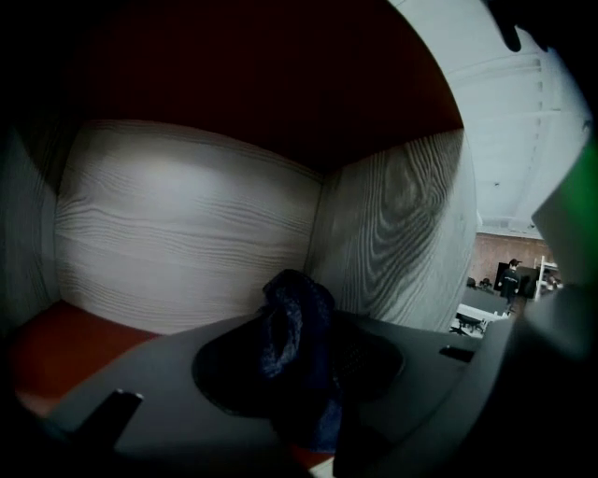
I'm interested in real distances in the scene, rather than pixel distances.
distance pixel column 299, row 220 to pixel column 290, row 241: 2.5 cm
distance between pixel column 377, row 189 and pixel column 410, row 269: 5.9 cm
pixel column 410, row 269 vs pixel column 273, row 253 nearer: Pixel column 410, row 269
